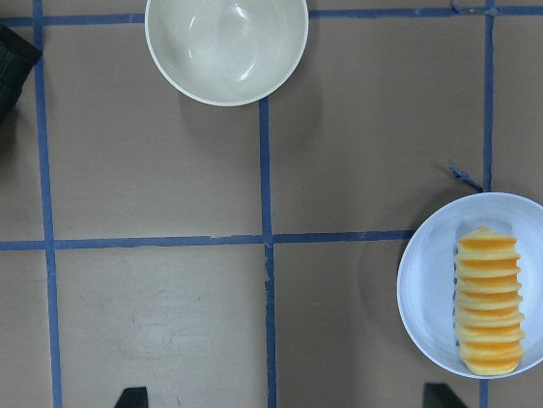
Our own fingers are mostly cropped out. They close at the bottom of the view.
Query: How far is the bread from the end of the gripper fingers, in cm? Tell me briefly.
Result: The gap is 37.6 centimeters.
